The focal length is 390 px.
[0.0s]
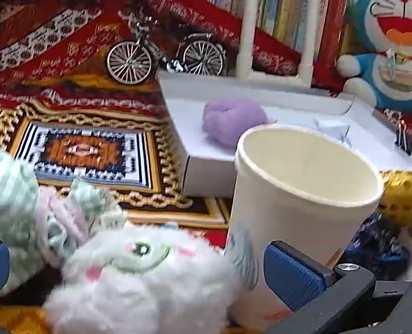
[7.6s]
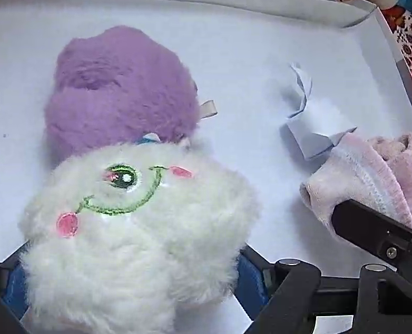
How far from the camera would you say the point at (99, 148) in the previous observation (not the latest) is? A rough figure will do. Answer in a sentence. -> Relative to the camera, the point at (99, 148) in the previous observation (not the latest) sits at a depth of 0.34 m.
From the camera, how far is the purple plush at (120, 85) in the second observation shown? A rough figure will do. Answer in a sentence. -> The distance between the lens and the purple plush at (120, 85) in the second observation shown is 0.17 m.
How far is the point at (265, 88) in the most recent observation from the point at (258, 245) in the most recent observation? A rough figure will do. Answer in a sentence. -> The segment joining the point at (265, 88) in the most recent observation and the point at (258, 245) in the most recent observation has a length of 0.10 m.
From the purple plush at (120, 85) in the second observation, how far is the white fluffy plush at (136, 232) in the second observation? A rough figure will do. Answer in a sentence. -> The distance from the purple plush at (120, 85) in the second observation to the white fluffy plush at (136, 232) in the second observation is 0.07 m.
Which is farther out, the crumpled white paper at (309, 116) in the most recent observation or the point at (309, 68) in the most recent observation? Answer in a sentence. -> For the crumpled white paper at (309, 116) in the most recent observation versus the point at (309, 68) in the most recent observation, the deeper object is the point at (309, 68) in the most recent observation.
